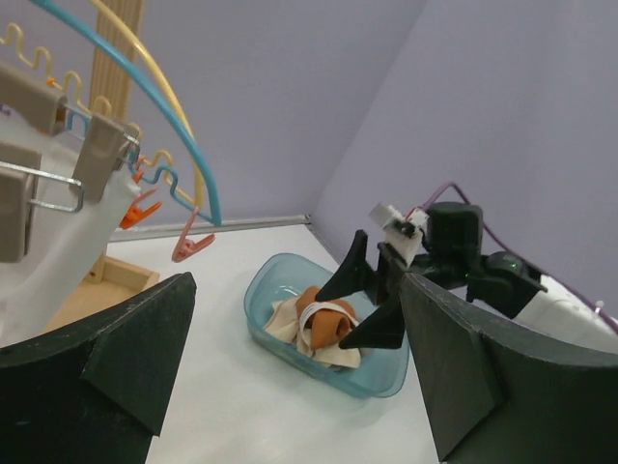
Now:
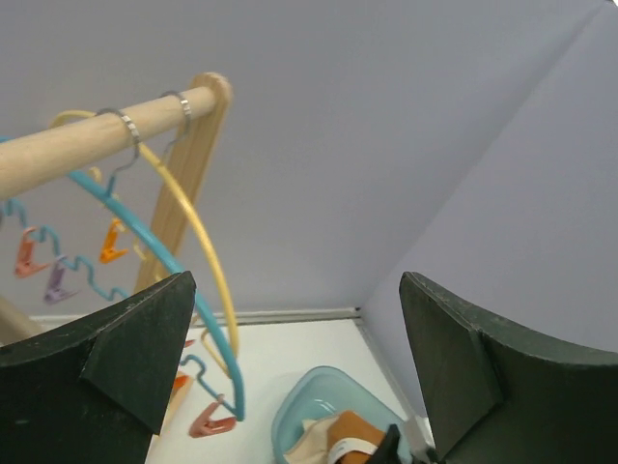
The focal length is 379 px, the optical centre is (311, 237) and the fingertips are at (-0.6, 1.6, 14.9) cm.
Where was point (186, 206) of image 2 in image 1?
[129, 35]
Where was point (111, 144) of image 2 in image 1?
out of view
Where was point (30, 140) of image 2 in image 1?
out of view
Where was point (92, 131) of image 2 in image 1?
out of view
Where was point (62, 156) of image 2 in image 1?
out of view
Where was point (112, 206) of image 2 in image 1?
[54, 10]
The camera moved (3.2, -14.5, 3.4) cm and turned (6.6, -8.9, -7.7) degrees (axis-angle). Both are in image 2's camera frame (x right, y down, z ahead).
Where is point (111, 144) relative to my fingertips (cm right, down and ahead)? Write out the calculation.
Match in image 1: out of view, so can't triangulate
Estimated depth ≈ 26.4 cm
Right of the camera ≈ -14.1 cm
Down from the camera ≈ -6.5 cm
From the fingertips = (right, down, depth) - fingertips = (-14.1, -6.5, 26.4) - (-0.6, 1.6, 14.9) = (-13.5, -8.1, 11.5) cm
Would the fingertips close on that exact spot? no
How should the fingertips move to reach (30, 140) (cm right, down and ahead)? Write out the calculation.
Match in image 1: out of view, so can't triangulate
Estimated depth ≈ 21.5 cm
Right of the camera ≈ -16.2 cm
Down from the camera ≈ -5.6 cm
From the fingertips = (right, down, depth) - fingertips = (-16.2, -5.6, 21.5) - (-0.6, 1.6, 14.9) = (-15.6, -7.2, 6.6) cm
Would the fingertips close on that exact spot? no
